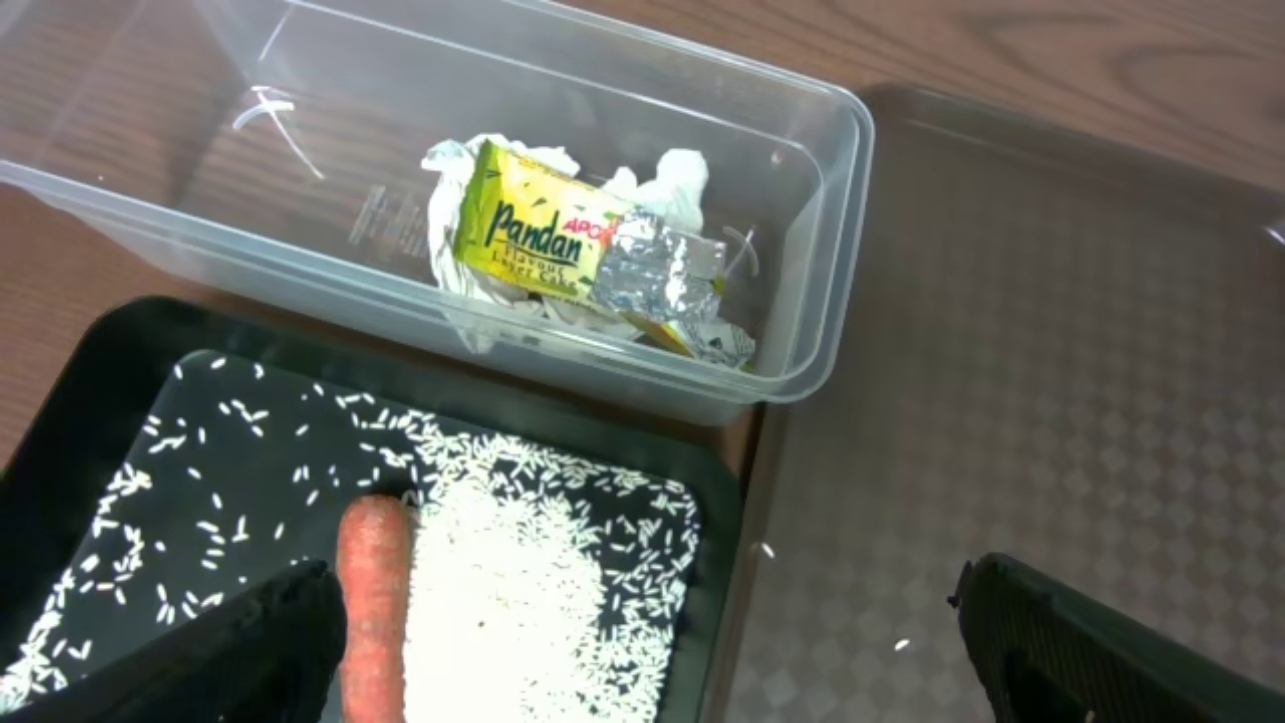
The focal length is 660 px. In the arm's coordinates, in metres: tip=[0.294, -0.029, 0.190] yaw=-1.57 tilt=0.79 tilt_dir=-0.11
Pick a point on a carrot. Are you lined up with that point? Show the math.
Carrot: at (372, 601)
Where the gripper would land if lowered vertically: (592, 589)
Gap right in the image ≈ -0.085 m
Gap up in the image ≈ -0.006 m
Image right, in the arm's axes = (cos(yaw), sin(yaw)) = (cos(-1.57), sin(-1.57)) = (0.001, -1.000)
Image up, in the arm's axes = (-sin(yaw), cos(yaw)) = (1.000, 0.001)
Move = gap right × image right + gap up × image up = -0.085 × (0.001, -1.000) + (-0.006) × (1.000, 0.001) = (-0.006, 0.085) m
Target = tip + move = (0.294, -0.029) + (-0.006, 0.085) = (0.288, 0.056) m
Length of the move = √((-0.006)² + 0.085²) = 0.085 m
Lined up (within 0.02 m)? 0.085 ≥ 0.02, so no
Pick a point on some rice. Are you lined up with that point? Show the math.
Rice: at (533, 601)
Where the gripper would land if lowered vertically: (592, 589)
Gap right in the image ≈ -0.025 m
Gap up in the image ≈ -0.005 m
Image right, in the arm's axes = (cos(yaw), sin(yaw)) = (cos(-1.57), sin(-1.57)) = (0.001, -1.000)
Image up, in the arm's axes = (-sin(yaw), cos(yaw)) = (1.000, 0.001)
Move = gap right × image right + gap up × image up = -0.025 × (0.001, -1.000) + (-0.005) × (1.000, 0.001) = (-0.005, 0.025) m
Target = tip + move = (0.294, -0.029) + (-0.005, 0.025) = (0.289, -0.004) m
Length of the move = √((-0.005)² + 0.025²) = 0.025 m
Lined up (within 0.02 m)? 0.025 ≥ 0.02, so no
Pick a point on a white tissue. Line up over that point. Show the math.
White tissue: at (671, 185)
Where the gripper would land if lowered vertically: (592, 589)
Gap right in the image ≈ 0.029 m
Gap up in the image ≈ 0.179 m
Image right, in the arm's axes = (cos(yaw), sin(yaw)) = (cos(-1.57), sin(-1.57)) = (0.001, -1.000)
Image up, in the arm's axes = (-sin(yaw), cos(yaw)) = (1.000, 0.001)
Move = gap right × image right + gap up × image up = 0.029 × (0.001, -1.000) + 0.179 × (1.000, 0.001) = (0.179, -0.029) m
Target = tip + move = (0.294, -0.029) + (0.179, -0.029) = (0.473, -0.058) m
Length of the move = √(0.179² + (-0.029)²) = 0.181 m
Lined up before moving (within 0.02 m)? 0.181 ≥ 0.02, so no
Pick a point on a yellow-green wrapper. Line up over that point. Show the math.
Yellow-green wrapper: at (533, 229)
Where the gripper would land if lowered vertically: (592, 589)
Gap right in the image ≈ -0.033 m
Gap up in the image ≈ 0.145 m
Image right, in the arm's axes = (cos(yaw), sin(yaw)) = (cos(-1.57), sin(-1.57)) = (0.001, -1.000)
Image up, in the arm's axes = (-sin(yaw), cos(yaw)) = (1.000, 0.001)
Move = gap right × image right + gap up × image up = -0.033 × (0.001, -1.000) + 0.145 × (1.000, 0.001) = (0.145, 0.033) m
Target = tip + move = (0.294, -0.029) + (0.145, 0.033) = (0.439, 0.004) m
Length of the move = √(0.145² + 0.033²) = 0.149 m
Lined up before moving (within 0.02 m)? 0.149 ≥ 0.02, so no
